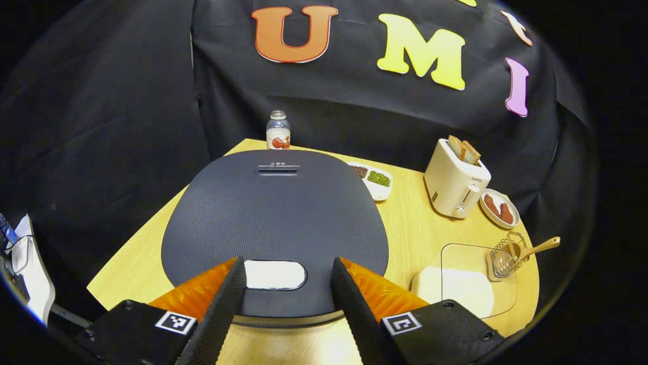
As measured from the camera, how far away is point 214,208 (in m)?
0.178

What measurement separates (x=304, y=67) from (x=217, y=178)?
0.607 m

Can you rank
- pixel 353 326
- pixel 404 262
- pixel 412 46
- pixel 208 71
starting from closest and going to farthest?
pixel 353 326 < pixel 404 262 < pixel 412 46 < pixel 208 71

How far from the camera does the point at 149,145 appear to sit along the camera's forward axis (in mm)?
558

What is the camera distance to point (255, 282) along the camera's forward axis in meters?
0.125

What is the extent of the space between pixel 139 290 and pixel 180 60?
86.4cm

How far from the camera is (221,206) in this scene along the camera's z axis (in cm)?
18.2

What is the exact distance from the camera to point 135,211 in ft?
1.845

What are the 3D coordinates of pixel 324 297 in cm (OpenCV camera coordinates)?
(0.3, 9.0, 12.3)

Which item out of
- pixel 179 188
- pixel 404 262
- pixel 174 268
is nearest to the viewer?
pixel 174 268

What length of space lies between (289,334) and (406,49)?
888mm

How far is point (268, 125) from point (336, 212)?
384 millimetres

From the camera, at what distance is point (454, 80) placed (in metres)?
0.561

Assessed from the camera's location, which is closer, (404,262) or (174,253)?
(174,253)

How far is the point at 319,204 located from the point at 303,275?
81mm

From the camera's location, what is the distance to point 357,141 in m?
0.740

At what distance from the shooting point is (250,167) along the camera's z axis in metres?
0.236

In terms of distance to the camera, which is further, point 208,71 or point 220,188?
point 208,71

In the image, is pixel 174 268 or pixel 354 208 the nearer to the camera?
pixel 174 268

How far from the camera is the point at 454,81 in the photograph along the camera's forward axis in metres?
0.563

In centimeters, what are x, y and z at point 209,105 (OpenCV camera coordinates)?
(-47.3, -37.9, 72.4)

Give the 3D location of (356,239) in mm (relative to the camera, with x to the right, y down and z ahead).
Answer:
(28, 54, 166)

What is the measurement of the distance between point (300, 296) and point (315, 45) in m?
0.771
